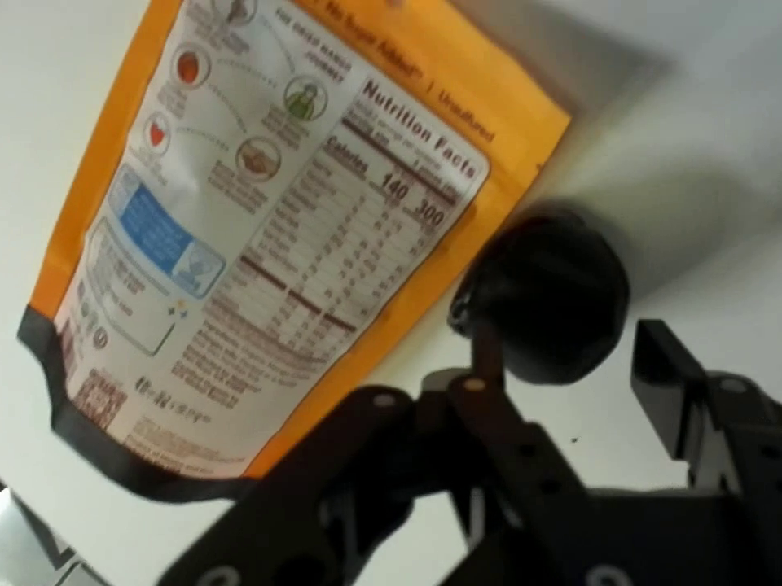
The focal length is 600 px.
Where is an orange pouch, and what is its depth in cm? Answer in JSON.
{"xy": [326, 135], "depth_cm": 20.2}
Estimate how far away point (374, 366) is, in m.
0.254
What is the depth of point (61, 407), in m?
0.221
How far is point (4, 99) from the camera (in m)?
0.245
